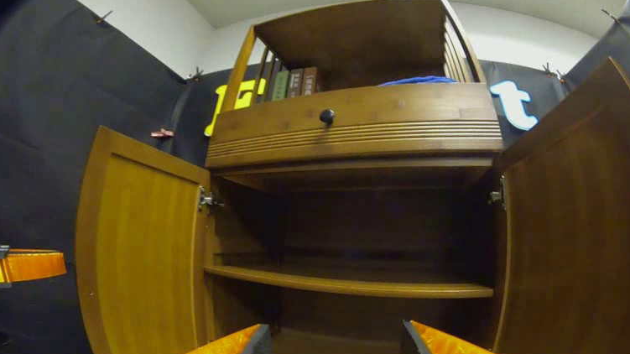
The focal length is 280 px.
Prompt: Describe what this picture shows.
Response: A wooden cabinet stands with both doors open and empty shelf space inside, with a few books and something blue on its upper level and dark coverings on the walls around it.

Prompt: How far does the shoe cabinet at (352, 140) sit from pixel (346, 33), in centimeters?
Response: 55.3

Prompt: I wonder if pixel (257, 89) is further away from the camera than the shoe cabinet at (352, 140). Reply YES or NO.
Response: YES

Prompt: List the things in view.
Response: Wooden cabinet, open doors, drawer with dark knob, shelf, books, blue item, yellow and blue letter-like shapes, clips, dark wall coverings, orange gripper fingers.

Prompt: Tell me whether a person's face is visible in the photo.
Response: No, none is visible.

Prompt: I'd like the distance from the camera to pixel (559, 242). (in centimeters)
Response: 16.8

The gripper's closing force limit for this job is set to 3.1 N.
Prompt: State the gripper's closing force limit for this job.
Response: The closing force limit is 3.1 N.

